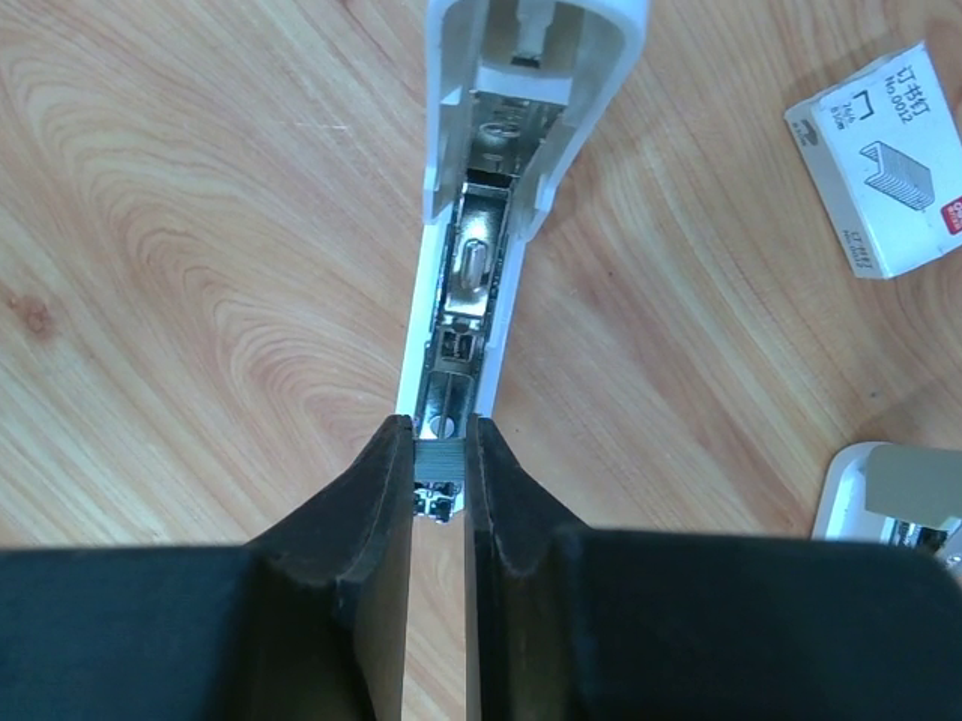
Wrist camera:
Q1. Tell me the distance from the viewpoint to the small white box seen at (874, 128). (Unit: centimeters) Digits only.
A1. 16.8

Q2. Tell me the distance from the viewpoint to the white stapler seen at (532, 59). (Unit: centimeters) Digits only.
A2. 8.3

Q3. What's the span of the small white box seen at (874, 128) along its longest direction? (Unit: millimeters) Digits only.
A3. 54

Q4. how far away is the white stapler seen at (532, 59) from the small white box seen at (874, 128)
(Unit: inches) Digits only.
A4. 5.3

